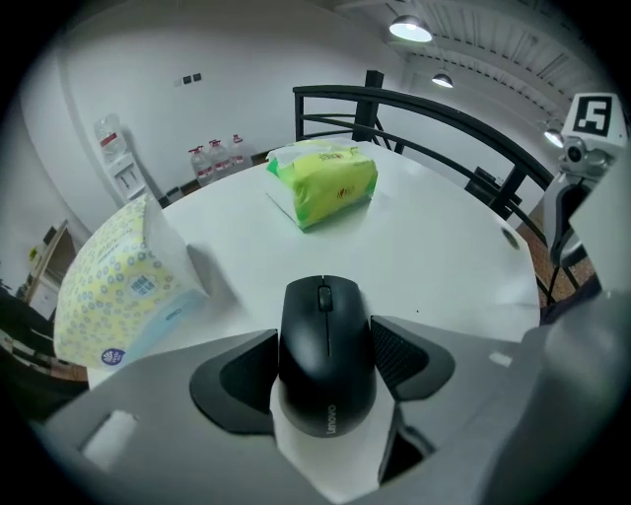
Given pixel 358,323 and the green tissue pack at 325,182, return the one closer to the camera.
pixel 358,323
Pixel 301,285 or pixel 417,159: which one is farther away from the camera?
pixel 417,159
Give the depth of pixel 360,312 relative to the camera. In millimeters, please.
106
